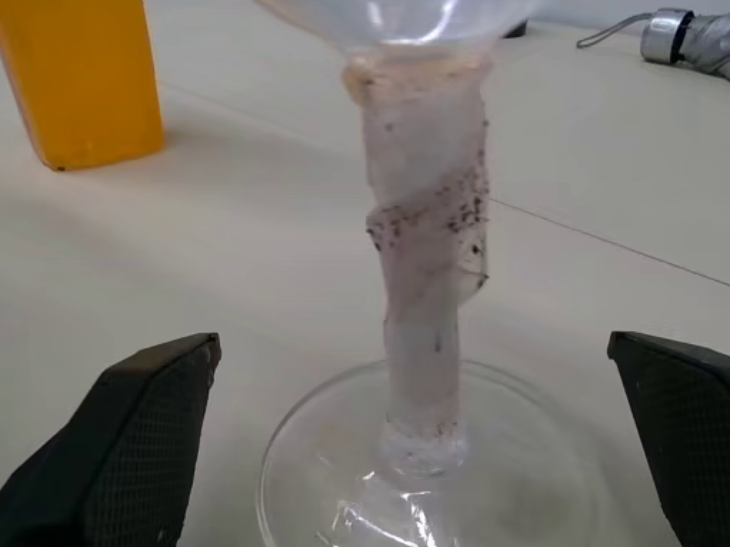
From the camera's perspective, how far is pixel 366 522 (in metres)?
0.104

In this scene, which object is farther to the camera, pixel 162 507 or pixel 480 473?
pixel 480 473

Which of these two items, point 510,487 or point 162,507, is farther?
point 510,487

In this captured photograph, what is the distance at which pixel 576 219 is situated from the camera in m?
0.217

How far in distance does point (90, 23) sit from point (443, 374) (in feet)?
0.738

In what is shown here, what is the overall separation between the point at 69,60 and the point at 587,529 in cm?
25.4

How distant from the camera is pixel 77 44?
237mm

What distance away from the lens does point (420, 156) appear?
7.2 centimetres

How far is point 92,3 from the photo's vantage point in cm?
23.4

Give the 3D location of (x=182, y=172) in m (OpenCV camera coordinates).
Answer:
(-0.080, -0.044, 0.246)

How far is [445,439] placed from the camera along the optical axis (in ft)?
0.374

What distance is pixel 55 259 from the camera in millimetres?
182

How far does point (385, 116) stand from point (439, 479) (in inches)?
2.90

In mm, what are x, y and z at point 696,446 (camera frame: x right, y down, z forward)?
(45, 24, 76)

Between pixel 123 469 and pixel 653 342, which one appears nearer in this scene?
pixel 123 469

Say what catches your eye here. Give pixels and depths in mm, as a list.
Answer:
- drink [69,50]: 236 mm

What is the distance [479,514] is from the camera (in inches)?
4.17

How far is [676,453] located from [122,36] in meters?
0.259
